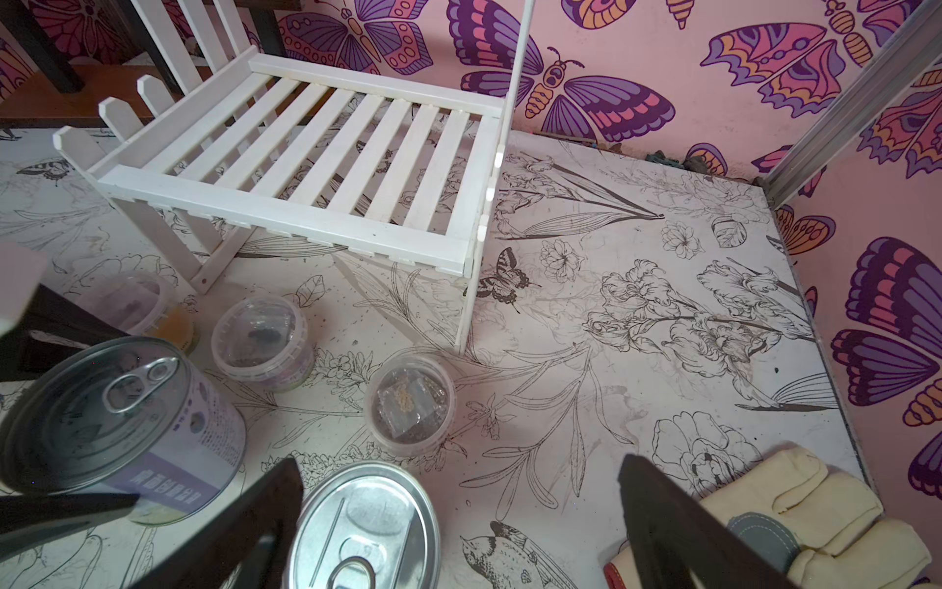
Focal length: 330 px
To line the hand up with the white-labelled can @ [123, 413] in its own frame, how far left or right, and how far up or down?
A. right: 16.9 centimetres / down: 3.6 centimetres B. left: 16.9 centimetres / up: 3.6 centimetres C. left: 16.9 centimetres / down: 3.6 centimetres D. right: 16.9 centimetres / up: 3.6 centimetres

C

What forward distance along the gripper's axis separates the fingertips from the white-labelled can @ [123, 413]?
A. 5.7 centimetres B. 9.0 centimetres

A

